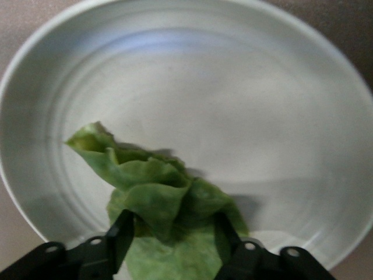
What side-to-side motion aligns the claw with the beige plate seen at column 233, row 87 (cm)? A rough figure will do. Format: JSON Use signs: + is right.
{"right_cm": 3}

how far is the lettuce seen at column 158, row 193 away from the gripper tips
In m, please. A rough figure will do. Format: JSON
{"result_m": 0.06}

